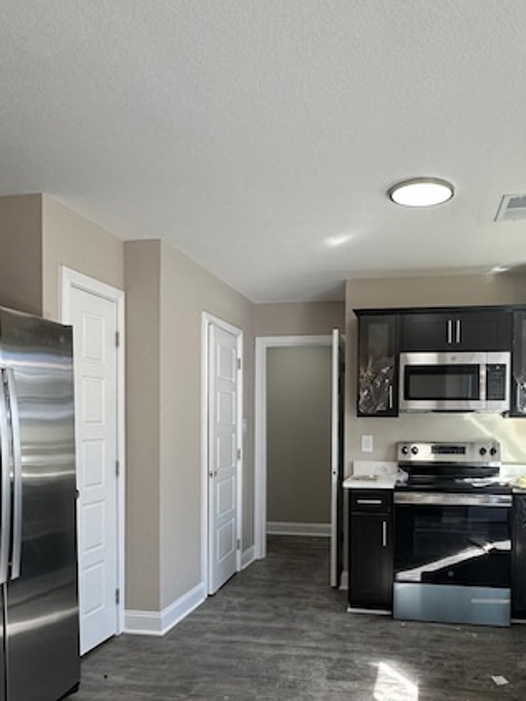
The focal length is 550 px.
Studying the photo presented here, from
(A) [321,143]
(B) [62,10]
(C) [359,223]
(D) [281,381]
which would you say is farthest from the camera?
(D) [281,381]

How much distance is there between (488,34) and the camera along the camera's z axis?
1.70m

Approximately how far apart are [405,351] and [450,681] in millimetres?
2269

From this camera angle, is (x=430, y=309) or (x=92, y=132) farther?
(x=430, y=309)

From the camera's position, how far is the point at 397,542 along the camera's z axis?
3578mm

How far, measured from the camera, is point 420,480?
3.77 meters

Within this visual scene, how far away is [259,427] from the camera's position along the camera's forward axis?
540 centimetres

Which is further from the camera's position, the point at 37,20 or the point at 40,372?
the point at 40,372

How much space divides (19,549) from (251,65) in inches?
79.0

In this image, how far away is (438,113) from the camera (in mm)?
2132

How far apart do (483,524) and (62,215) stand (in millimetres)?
3122

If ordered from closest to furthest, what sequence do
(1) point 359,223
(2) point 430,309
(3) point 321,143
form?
1. (3) point 321,143
2. (1) point 359,223
3. (2) point 430,309

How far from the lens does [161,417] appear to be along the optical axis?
358 centimetres

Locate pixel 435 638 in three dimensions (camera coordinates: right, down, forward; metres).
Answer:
(1.10, 1.83, 3.16)

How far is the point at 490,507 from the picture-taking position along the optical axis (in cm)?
343

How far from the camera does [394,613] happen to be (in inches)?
139

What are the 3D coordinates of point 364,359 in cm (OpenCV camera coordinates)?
(80, 10, 418)

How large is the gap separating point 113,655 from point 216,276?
2.81 meters

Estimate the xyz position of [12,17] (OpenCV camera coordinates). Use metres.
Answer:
(-0.68, -0.91, 1.82)

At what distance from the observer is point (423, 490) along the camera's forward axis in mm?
3567

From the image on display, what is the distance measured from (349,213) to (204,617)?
2803 mm

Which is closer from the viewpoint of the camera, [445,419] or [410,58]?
[410,58]

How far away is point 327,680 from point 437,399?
2086 mm
